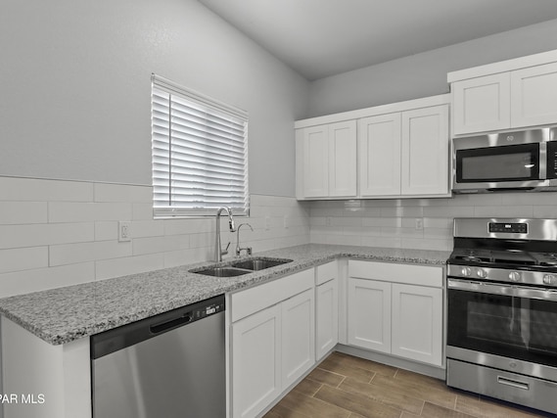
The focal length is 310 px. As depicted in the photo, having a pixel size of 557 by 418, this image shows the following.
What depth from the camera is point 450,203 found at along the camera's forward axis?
281 centimetres

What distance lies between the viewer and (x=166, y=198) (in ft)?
6.90

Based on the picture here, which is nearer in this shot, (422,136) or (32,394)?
(32,394)

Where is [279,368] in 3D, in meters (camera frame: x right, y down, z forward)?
(0.01, 1.03, 2.02)

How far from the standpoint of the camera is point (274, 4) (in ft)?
7.45

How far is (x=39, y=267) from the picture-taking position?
57.9 inches

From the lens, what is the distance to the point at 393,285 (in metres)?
2.50

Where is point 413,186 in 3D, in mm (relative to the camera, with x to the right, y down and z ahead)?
(1185, -197, 2714)

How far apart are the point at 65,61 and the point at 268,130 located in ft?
5.60

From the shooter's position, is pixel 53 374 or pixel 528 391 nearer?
pixel 53 374

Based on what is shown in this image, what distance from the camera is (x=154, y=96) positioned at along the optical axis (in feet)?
6.62

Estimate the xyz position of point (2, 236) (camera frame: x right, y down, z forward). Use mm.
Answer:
(-1160, 116, 1368)

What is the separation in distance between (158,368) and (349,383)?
5.33 feet

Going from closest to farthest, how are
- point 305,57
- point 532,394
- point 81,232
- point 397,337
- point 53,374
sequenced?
point 53,374 → point 81,232 → point 532,394 → point 397,337 → point 305,57

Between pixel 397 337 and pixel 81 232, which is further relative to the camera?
pixel 397 337

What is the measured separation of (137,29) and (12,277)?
4.81 ft

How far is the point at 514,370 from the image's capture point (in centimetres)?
201

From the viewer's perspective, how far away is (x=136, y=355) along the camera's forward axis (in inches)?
47.2

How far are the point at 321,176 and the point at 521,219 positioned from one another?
1740 mm

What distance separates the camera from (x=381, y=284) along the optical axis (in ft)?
8.41

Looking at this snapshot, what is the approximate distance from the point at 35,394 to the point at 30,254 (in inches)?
23.2

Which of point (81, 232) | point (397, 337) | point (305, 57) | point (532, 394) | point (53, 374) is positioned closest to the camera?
point (53, 374)

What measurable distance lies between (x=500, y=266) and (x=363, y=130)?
1590 millimetres
